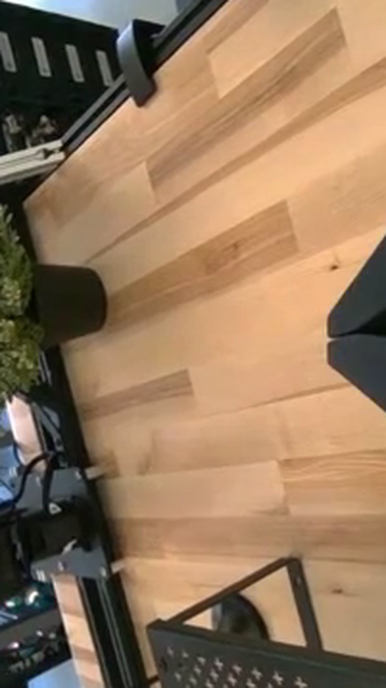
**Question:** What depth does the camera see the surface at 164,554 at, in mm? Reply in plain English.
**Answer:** The distance from the camera to the surface at 164,554 is 645mm.

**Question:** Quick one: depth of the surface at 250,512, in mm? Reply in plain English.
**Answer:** The camera sees the surface at 250,512 at a depth of 525mm.

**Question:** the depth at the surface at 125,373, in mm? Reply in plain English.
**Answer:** Looking through the camera, the surface at 125,373 is about 652mm away.

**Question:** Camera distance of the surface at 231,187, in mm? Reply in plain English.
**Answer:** Measured from the camera, the surface at 231,187 is 485mm away.

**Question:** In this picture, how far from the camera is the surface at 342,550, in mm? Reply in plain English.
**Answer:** The depth of the surface at 342,550 is 446mm.

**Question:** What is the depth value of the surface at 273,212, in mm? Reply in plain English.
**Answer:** Seen from the camera, the surface at 273,212 lies at a depth of 454mm.

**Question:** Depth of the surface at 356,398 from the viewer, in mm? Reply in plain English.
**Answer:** The camera is separated from the surface at 356,398 by 419mm.

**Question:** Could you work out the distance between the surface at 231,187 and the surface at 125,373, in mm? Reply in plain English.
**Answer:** Straight-line distance, the surface at 231,187 to the surface at 125,373: 246mm.

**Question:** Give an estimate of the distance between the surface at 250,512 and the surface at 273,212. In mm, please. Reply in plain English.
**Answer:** The Euclidean distance from the surface at 250,512 to the surface at 273,212 measures 250mm.

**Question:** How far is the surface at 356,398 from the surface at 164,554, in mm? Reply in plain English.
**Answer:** As the crow flies, the surface at 356,398 to the surface at 164,554 is 325mm.

